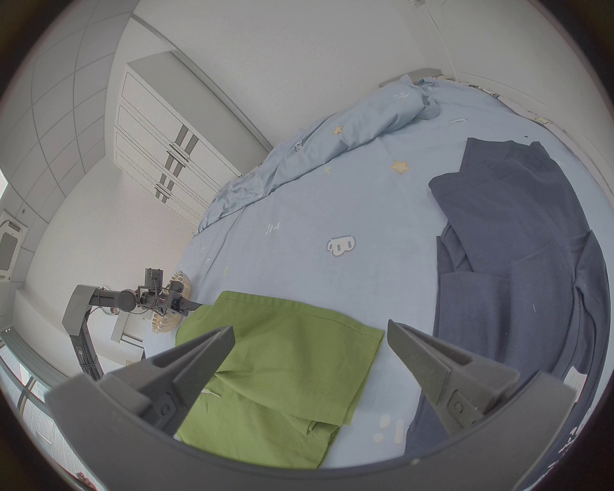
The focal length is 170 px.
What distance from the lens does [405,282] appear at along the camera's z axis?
17.4 centimetres

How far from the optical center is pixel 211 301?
1.393 ft

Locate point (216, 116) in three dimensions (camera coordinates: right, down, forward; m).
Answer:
(-0.770, -1.121, 1.101)

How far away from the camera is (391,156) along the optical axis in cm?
31.5

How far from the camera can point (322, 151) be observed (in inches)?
18.86

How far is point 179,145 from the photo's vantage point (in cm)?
107.7

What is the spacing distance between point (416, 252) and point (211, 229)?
1.019 metres

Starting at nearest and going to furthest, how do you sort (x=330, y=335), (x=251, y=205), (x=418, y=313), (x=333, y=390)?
(x=333, y=390) → (x=418, y=313) → (x=330, y=335) → (x=251, y=205)

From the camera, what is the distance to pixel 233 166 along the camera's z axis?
1.225 meters

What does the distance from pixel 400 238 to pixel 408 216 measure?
4.1 centimetres

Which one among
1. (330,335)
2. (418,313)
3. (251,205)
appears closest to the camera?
(418,313)

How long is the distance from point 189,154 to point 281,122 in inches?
34.40

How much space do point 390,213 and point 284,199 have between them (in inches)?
13.55

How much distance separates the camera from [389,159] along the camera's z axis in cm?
31.2

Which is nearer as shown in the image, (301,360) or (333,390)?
(333,390)

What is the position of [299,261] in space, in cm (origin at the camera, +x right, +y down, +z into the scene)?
(-1.1, 2.9, 30.2)

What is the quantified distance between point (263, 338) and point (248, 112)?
178.3 centimetres

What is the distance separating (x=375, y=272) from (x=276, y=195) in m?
0.456

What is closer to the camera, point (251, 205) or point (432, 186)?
point (432, 186)

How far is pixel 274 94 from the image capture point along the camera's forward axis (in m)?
1.077

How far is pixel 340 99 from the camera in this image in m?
1.025

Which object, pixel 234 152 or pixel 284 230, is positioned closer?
pixel 284 230

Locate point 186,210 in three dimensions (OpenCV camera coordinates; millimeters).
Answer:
(-1578, -474, 1887)
